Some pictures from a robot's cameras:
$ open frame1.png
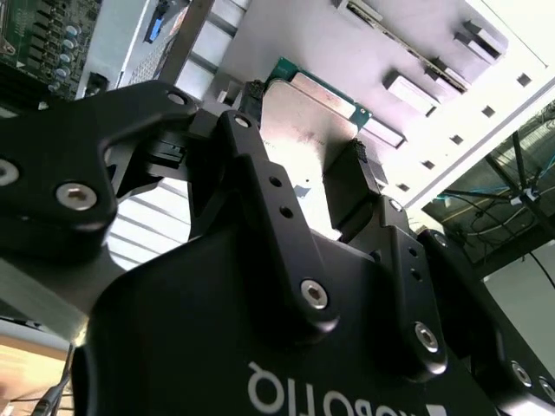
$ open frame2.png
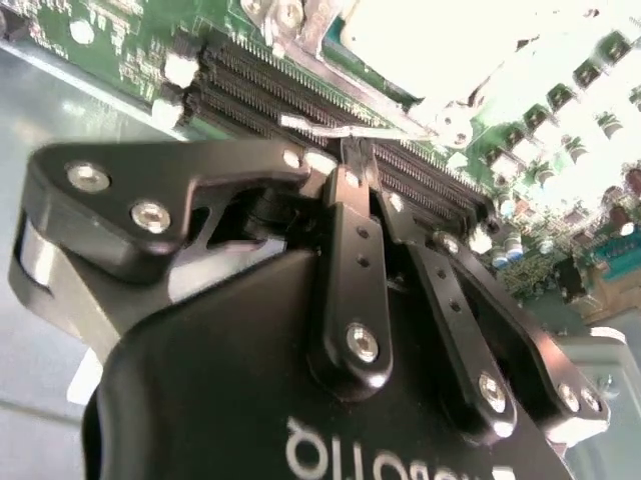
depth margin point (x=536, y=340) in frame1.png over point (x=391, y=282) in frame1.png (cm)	97.9
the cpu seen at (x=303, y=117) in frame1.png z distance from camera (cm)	14.7
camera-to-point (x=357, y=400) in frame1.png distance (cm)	6.5
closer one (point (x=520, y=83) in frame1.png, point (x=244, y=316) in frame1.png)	point (x=244, y=316) in frame1.png
